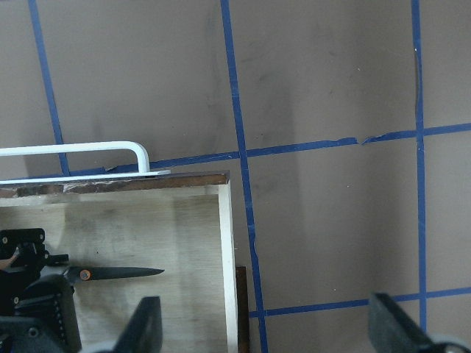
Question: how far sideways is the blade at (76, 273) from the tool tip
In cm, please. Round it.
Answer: Left: 18 cm.

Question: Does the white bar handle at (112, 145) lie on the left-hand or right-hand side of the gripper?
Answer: Left.

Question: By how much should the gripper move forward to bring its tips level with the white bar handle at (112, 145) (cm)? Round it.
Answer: About 16 cm.

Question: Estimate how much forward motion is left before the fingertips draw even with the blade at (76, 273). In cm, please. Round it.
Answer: About 19 cm.

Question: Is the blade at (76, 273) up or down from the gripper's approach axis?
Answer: Down.

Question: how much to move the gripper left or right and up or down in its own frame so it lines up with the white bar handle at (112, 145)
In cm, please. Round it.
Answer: Left: 13 cm, then up: 7 cm.

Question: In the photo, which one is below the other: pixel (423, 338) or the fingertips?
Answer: Pixel (423, 338).

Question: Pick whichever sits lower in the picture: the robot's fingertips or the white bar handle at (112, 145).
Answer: The robot's fingertips.

